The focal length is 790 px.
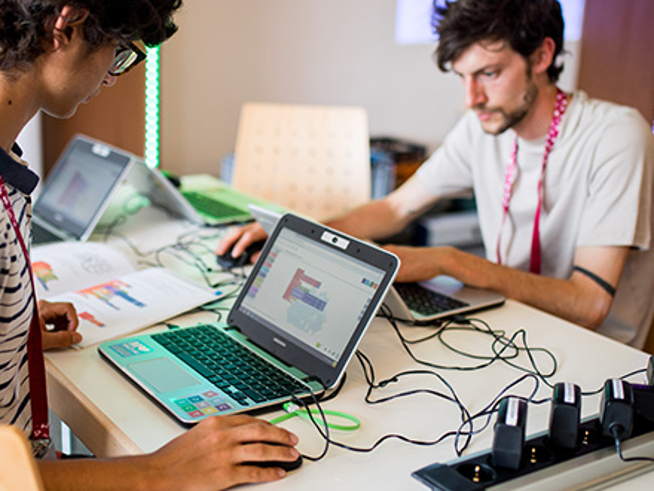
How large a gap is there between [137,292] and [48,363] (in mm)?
318

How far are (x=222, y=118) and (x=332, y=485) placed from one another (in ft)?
8.93

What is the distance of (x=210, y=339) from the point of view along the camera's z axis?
1281 mm

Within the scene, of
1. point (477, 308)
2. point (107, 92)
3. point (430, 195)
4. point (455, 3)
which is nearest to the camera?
point (477, 308)

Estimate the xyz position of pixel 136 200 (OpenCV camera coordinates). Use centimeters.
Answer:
(-55, -13, 222)

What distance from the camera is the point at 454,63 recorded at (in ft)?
6.14

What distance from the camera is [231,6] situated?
3313 millimetres

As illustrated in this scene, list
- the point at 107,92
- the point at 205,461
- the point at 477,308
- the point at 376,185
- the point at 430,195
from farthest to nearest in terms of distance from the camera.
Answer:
1. the point at 376,185
2. the point at 107,92
3. the point at 430,195
4. the point at 477,308
5. the point at 205,461

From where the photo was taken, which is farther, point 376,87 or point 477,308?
point 376,87

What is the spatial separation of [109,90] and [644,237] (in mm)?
1967

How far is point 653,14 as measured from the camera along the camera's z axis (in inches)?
140

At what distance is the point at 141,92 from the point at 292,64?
0.81 metres

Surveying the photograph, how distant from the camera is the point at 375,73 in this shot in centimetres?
383

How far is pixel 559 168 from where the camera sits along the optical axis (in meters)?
1.84

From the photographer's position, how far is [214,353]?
4.03 ft

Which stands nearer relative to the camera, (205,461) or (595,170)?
(205,461)

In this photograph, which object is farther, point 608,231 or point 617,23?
point 617,23

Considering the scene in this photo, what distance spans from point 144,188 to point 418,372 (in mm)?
1174

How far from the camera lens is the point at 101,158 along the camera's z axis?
2022mm

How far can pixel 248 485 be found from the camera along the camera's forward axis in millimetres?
913

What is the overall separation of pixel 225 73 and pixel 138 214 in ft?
4.71

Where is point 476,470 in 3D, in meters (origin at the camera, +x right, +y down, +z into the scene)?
(0.17, 0.26, 0.92)

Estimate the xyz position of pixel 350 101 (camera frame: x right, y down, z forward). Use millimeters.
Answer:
(110, -693, 3814)
